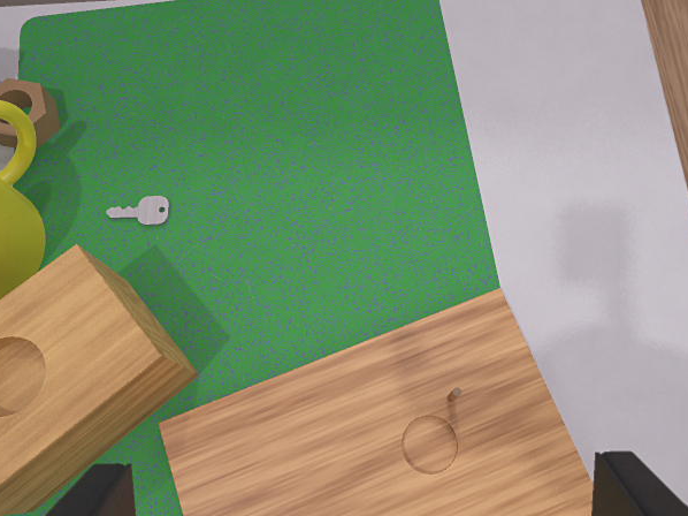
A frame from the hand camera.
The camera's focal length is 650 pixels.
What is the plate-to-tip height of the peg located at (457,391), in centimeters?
3.2
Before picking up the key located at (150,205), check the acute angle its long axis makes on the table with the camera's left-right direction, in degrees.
1
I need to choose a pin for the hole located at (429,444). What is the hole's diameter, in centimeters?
3.1
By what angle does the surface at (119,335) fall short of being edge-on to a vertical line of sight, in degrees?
90
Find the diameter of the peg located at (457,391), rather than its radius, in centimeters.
0.4
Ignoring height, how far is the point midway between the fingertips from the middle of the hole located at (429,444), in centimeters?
3.4
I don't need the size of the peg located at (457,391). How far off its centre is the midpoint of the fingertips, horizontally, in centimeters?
5.8
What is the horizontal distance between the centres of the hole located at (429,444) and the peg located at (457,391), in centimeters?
2.7
